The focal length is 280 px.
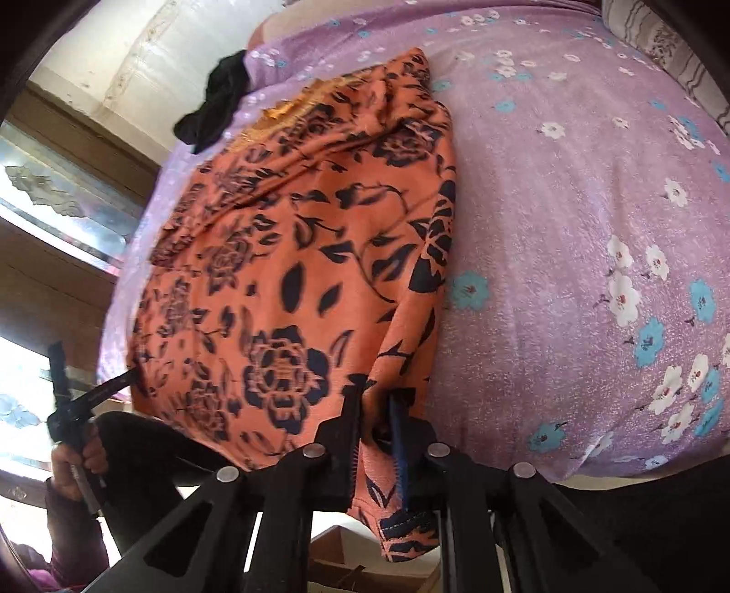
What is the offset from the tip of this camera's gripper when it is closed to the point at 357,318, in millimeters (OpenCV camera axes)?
(-8, -38, 25)

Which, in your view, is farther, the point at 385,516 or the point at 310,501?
the point at 385,516

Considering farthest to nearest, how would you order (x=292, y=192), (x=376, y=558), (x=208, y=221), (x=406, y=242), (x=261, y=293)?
(x=376, y=558)
(x=208, y=221)
(x=292, y=192)
(x=261, y=293)
(x=406, y=242)

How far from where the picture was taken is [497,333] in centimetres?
12.8

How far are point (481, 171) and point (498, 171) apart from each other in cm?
1.2

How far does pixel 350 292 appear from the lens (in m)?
0.162

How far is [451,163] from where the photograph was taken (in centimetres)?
15.6

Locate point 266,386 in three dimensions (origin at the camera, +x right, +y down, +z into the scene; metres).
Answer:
(-0.069, 0.043, 0.175)

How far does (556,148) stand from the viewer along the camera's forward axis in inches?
5.34

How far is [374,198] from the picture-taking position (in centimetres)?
18.0

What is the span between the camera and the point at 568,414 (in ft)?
0.349

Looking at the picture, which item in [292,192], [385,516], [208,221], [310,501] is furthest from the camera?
[208,221]

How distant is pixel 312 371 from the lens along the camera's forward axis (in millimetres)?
163

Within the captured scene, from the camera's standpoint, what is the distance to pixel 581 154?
4.90 inches

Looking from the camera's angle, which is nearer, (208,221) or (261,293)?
(261,293)

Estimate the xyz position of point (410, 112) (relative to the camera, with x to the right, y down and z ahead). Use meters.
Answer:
(0.034, -0.177, 0.187)

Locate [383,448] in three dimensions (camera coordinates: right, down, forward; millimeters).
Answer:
(6, 56, 115)

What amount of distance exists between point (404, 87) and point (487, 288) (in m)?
0.231

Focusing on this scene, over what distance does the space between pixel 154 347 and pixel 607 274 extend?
0.437 metres

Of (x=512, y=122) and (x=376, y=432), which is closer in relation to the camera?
(x=376, y=432)

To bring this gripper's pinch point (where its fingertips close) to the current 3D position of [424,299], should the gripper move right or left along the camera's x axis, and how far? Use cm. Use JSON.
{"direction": "right", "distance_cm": 2.5}

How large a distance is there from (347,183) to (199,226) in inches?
7.75

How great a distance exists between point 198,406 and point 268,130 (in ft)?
1.305

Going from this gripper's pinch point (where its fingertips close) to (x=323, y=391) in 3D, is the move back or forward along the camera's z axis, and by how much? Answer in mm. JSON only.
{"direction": "forward", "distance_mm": 28}

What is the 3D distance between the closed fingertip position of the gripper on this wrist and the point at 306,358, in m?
0.056

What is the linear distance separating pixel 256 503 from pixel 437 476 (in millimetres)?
53

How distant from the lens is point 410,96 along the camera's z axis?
0.196 m
